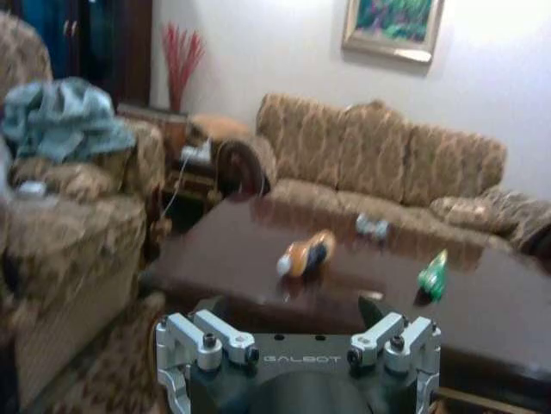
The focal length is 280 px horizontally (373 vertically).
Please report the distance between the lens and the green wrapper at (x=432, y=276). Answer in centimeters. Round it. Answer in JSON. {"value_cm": 81}
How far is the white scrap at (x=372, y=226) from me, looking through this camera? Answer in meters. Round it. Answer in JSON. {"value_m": 1.18}
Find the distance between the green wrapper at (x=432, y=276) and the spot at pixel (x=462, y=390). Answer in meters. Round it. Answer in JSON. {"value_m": 0.23}
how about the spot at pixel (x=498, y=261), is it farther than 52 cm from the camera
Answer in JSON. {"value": true}
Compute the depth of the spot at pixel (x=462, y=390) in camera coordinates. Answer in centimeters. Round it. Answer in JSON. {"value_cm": 66}
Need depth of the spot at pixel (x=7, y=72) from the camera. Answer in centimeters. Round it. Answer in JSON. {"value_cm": 129}
